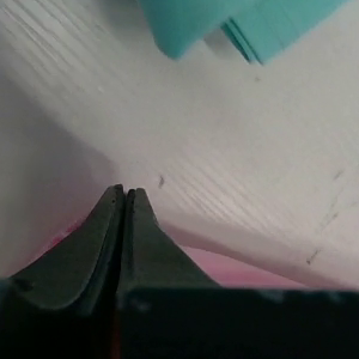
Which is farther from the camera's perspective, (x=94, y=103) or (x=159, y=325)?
(x=94, y=103)

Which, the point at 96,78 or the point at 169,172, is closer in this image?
the point at 96,78

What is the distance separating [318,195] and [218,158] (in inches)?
2.37

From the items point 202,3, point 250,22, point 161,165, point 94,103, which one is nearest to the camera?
point 202,3

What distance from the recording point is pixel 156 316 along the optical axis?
0.106 feet

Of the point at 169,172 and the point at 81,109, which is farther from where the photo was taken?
the point at 169,172

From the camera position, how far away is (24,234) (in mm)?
162

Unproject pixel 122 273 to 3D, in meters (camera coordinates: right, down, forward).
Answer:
(-0.010, 0.016, 0.083)

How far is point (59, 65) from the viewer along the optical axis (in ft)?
0.477

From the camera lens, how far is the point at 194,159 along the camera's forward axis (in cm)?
18.2

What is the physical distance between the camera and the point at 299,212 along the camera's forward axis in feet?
0.715

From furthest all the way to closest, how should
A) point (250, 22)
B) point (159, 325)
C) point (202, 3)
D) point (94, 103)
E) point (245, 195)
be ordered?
point (245, 195) > point (94, 103) > point (250, 22) > point (202, 3) > point (159, 325)

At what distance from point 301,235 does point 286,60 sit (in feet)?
0.275

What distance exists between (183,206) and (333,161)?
0.246ft

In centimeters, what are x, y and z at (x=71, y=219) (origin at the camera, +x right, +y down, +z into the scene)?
(-3.9, 1.4, 16.8)

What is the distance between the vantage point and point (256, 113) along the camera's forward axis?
18.7 centimetres

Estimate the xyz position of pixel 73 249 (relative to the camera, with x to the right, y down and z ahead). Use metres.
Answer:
(-0.021, 0.014, 0.092)

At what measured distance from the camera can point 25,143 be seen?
150 mm

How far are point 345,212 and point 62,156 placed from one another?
141 mm

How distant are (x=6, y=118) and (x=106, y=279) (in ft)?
0.278

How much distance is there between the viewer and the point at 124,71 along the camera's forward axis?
0.512 feet

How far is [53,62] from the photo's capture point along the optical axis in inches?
5.68

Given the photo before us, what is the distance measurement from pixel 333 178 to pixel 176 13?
0.445 feet
